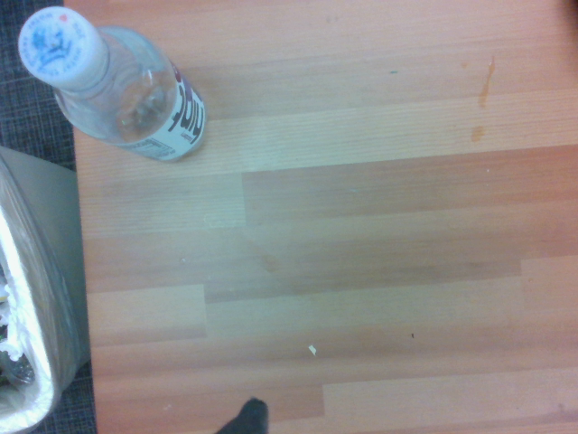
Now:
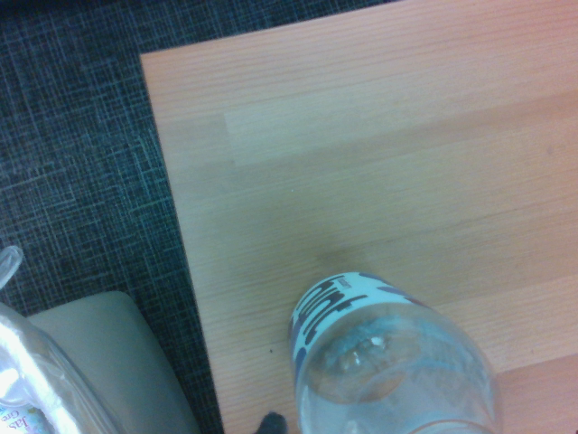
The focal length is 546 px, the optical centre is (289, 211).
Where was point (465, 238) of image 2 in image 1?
[260, 74]
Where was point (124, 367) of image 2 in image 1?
[66, 212]
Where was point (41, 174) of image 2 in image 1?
hidden
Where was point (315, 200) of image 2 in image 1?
[160, 32]
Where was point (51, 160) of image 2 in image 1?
hidden
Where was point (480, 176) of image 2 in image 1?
[276, 32]
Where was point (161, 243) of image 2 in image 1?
hidden
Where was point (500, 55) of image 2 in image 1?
out of view
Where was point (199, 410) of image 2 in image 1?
hidden
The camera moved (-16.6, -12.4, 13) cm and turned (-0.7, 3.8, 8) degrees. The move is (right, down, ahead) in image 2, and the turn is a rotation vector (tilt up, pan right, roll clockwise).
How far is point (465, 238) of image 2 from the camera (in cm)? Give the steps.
In image 1: (260, 74)
Lens distortion: small
With the camera's turn undone = (260, 74) rotated by (0.7, -3.8, -8) degrees = (204, 74)
Parallax in x = 204 - 465 = -261 px
Pixels from centre = 204 - 289 = -85 px
Depth = (focal length * move right - pixels from centre * move ahead) / parallax = (546 * (-16.6) - (-85) * 13) / (-261) = (-9063.6 - (-1105)) / (-261) = -7958.6 / (-261) = 30.5 cm
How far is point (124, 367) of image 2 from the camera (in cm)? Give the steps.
In image 1: (66, 212)
Lens distortion: small
With the camera's turn undone = (66, 212) rotated by (0.7, -3.8, -8) degrees = (25, 240)
Parallax in y = 240 - 367 = -127 px
Pixels from centre = 240 - 211 = 29 px
Depth = (focal length * move down - pixels from centre * move ahead) / parallax = (546 * (-12.4) - 29 * 13) / (-127) = (-6770.4 - 377) / (-127) = -7147.4 / (-127) = 56.3 cm
